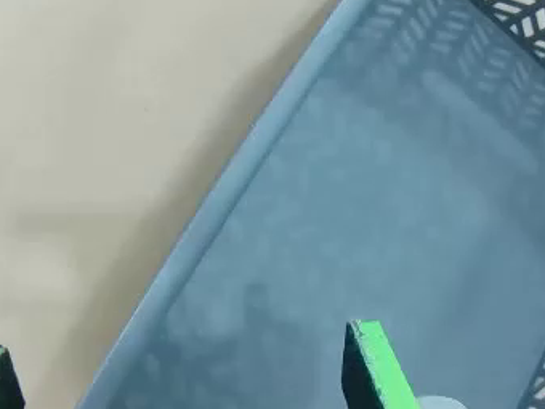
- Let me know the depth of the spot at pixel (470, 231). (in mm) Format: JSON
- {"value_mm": 285}
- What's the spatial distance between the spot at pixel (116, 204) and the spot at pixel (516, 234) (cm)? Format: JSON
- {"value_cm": 20.3}
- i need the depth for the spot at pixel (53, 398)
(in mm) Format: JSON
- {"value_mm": 227}
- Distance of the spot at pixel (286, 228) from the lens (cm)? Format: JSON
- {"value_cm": 26.4}
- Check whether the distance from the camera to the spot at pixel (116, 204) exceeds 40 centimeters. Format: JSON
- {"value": false}
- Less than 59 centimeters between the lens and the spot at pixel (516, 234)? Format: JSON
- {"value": true}
